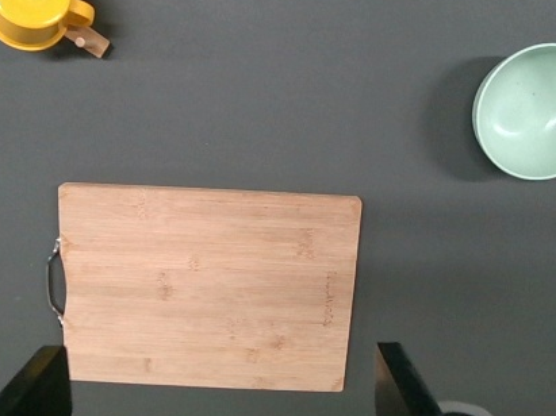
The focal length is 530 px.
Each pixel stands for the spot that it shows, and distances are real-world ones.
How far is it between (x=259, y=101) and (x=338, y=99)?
0.279ft

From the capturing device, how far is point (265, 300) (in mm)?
603

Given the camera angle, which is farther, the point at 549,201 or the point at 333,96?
the point at 549,201

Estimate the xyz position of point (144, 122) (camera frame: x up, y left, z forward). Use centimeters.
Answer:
(9.2, 14.4, 55.4)

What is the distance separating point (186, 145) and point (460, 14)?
1.047 ft

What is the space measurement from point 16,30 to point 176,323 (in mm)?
351

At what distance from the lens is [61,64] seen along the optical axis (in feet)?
1.750

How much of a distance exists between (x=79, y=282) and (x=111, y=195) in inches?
4.39

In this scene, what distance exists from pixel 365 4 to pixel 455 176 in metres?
0.210

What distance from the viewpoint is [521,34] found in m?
0.548

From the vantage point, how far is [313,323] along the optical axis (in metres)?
0.613

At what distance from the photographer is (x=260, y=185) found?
0.578 metres

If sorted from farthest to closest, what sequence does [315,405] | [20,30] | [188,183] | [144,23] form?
[315,405] → [188,183] → [144,23] → [20,30]

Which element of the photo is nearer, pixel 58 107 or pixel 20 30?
pixel 20 30

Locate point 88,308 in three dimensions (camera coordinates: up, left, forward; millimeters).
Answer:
(-115, 217, 598)

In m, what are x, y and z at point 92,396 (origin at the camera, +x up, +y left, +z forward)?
(-0.229, 0.226, 0.638)

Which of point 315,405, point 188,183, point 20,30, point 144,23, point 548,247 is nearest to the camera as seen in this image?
point 20,30

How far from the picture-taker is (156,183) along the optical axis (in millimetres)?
572

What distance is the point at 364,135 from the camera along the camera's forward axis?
56.9cm

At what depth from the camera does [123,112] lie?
550 mm

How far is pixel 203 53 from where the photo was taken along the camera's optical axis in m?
0.538

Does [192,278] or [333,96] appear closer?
[333,96]

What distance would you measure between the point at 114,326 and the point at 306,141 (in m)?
0.306
